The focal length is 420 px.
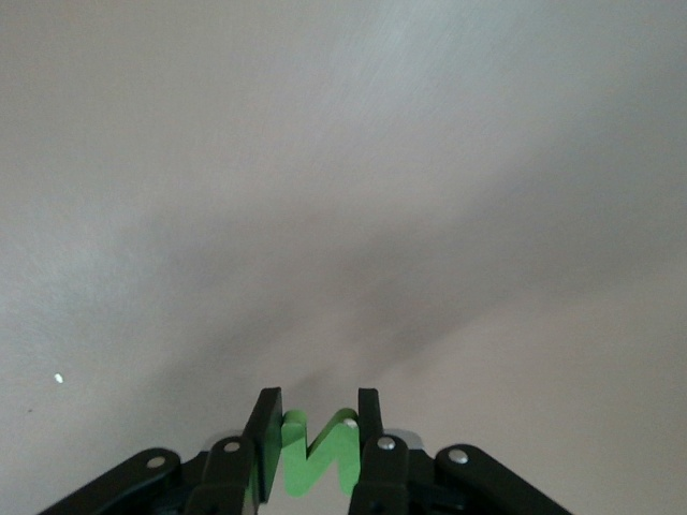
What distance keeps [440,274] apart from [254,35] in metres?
0.133

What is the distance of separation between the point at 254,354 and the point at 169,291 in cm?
5.1

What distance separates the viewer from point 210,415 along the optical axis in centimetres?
21.0

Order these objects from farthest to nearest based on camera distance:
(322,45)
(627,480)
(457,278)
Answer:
(627,480)
(457,278)
(322,45)

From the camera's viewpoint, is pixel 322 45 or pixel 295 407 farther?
pixel 295 407

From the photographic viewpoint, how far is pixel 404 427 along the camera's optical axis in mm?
217

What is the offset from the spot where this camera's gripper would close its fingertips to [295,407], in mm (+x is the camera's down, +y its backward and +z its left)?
(15, -47, 15)

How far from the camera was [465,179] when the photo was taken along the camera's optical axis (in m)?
0.189

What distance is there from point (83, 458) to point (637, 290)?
0.294 meters

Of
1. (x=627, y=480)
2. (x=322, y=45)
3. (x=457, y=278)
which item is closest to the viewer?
(x=322, y=45)

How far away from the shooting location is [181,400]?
207 millimetres

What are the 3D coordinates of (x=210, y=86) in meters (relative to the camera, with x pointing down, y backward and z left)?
(-0.073, -0.175, 0.057)

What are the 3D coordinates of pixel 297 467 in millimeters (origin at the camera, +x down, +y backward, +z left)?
(74, -147, 17)

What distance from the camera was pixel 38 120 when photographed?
17.5 centimetres

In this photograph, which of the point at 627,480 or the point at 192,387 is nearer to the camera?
the point at 192,387

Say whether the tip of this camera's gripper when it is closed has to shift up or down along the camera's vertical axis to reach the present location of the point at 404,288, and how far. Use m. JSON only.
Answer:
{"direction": "up", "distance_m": 0.046}

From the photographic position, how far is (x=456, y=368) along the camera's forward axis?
0.689 ft

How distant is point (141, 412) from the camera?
8.18 inches

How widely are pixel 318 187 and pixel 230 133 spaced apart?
0.044m

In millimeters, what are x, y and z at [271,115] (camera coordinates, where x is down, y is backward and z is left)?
(-62, -179, 32)

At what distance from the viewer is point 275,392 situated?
0.507 ft

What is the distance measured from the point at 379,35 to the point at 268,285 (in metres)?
0.120

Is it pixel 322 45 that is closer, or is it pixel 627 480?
pixel 322 45

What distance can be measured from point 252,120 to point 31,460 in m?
0.205

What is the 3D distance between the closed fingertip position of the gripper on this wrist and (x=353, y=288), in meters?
0.059

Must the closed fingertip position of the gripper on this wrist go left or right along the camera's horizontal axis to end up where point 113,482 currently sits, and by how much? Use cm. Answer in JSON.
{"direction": "left", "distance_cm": 4.6}

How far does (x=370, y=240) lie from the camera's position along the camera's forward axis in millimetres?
193
